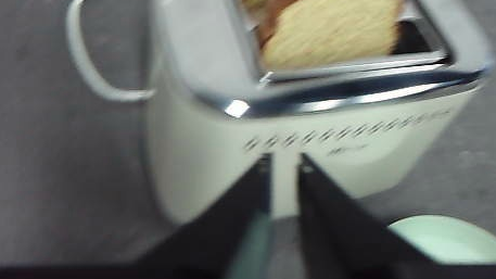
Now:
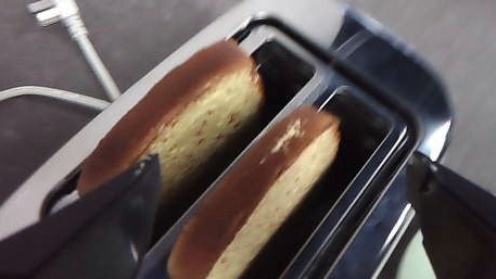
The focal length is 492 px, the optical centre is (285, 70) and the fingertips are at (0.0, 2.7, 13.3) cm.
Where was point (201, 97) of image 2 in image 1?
out of view
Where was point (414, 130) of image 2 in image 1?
[449, 59]
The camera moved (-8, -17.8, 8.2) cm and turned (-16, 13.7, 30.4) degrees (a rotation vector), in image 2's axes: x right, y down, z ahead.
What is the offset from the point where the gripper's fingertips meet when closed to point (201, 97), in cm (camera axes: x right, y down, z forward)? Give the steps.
Match in image 1: out of view, so can't triangulate
Depth ≈ 23.4 cm
Right of the camera = (x - centre x) * depth / focal length = (201 - 285) * 23.4 / 492 = -4.0 cm
Down from the camera = (y - centre y) * depth / focal length = (97 - 70) * 23.4 / 492 = 1.3 cm
From the fingertips = (right, down, depth) - fingertips = (-4.0, 1.3, 23.4) - (0.0, 2.7, 13.3) = (-4.0, -1.4, 10.1) cm
Is that point where the fingertips would close? no
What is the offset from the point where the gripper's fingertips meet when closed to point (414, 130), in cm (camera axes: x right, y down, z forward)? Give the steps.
Match in image 1: (449, 59)
Lens distortion: small
With the camera's turn undone = (449, 59) rotated by (16, -13.7, -30.4) degrees = (272, -128)
Shift in y = -128 - 130 = -258 px
Pixels from centre = -128 - 70 = -198 px
Depth = (focal length * move down - pixels from centre * move ahead) / shift = (492 * (-17.8) - (-198) * 8.2) / (-258) = (-8757.6 - (-1623.6)) / (-258) = -7134 / (-258) = 27.7 cm
Right of the camera = (x - centre x) * depth / focal length = (414 - 285) * 27.7 / 492 = 7.3 cm
Down from the camera = (y - centre y) * depth / focal length = (130 - 70) * 27.7 / 492 = 3.4 cm
From the fingertips = (right, down, depth) - fingertips = (7.3, 3.4, 27.7) - (0.0, 2.7, 13.3) = (7.3, 0.7, 14.4) cm
Is that point where the fingertips would close? no
